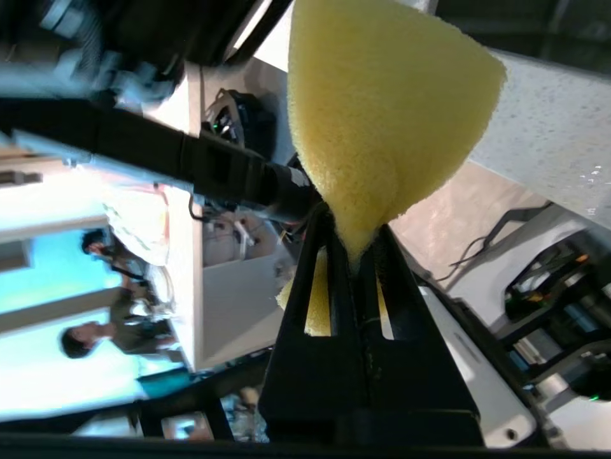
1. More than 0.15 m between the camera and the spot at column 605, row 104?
yes
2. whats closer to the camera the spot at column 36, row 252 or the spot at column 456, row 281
spot at column 456, row 281
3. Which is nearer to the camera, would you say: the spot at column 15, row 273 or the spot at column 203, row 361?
spot at column 203, row 361
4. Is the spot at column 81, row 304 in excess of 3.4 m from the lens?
yes
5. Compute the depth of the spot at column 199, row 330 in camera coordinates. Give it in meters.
1.84
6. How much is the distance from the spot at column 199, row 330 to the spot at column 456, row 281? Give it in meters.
1.13
